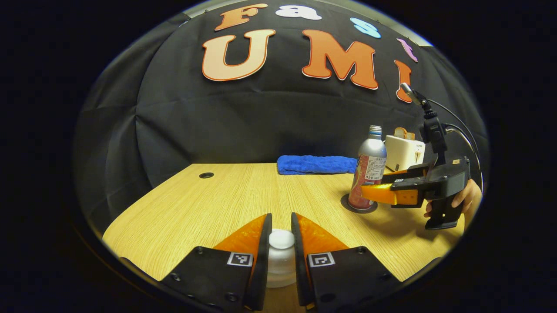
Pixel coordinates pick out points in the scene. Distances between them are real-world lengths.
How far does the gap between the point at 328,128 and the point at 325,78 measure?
22.7cm

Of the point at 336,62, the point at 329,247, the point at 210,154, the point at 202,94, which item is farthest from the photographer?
the point at 210,154

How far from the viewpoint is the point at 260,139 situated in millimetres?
554

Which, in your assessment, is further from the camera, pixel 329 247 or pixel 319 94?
pixel 319 94

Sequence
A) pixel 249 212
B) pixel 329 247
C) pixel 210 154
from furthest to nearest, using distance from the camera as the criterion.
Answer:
pixel 210 154 → pixel 249 212 → pixel 329 247

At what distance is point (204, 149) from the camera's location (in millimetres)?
549

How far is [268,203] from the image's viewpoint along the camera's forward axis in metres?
0.30

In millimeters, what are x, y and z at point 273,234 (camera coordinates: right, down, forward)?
(-5, 73, 104)

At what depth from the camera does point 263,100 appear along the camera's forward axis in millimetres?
481

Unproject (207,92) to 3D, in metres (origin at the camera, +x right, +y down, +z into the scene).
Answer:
(-0.291, -0.307, 0.453)

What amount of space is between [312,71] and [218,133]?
1.538 feet

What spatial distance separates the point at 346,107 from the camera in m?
0.46

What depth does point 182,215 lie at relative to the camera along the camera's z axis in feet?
0.71

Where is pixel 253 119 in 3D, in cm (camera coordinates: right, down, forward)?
(-9.9, -17.4, 51.6)

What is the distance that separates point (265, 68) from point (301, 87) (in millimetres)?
164

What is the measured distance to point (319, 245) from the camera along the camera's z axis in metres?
0.08

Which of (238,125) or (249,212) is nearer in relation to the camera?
(249,212)

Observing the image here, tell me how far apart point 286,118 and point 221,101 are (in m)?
0.28

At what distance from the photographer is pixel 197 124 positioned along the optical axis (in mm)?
497

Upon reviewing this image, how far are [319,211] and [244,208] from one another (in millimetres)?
157

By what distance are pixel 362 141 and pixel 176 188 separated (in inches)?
28.86

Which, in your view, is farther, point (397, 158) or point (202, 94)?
point (202, 94)

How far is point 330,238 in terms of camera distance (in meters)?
0.09
